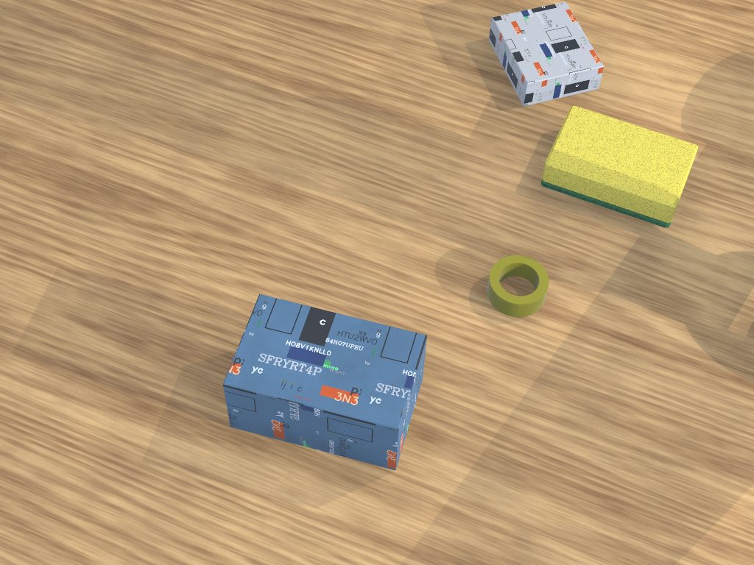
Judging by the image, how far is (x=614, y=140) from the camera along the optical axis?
39.98 inches

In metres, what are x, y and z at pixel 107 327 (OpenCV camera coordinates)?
(-0.212, 0.035, 0.937)

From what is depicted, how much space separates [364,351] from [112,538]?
0.722 feet

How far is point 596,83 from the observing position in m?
1.083

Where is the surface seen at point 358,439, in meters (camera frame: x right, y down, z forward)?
(-0.013, 0.111, 0.848)

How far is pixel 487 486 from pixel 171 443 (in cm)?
23.3

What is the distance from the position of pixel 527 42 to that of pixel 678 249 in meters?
0.239

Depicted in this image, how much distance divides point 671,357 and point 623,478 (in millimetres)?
115

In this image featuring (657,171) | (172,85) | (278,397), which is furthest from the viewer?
(172,85)

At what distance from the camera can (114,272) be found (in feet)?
3.171

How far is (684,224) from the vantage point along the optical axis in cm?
100.6

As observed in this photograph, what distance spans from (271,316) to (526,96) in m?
0.347

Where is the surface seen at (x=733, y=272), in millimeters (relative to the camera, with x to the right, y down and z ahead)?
(292, -8, 979)

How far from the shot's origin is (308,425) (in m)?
0.852

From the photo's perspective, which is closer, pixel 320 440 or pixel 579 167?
pixel 320 440

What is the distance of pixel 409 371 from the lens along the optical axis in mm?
844

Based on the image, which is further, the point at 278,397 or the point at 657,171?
the point at 657,171

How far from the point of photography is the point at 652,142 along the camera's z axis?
39.97 inches

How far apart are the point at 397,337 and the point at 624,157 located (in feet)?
0.926

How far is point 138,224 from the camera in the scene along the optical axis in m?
0.995

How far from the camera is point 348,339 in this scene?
2.814ft

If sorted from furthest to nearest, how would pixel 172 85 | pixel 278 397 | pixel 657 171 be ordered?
pixel 172 85, pixel 657 171, pixel 278 397
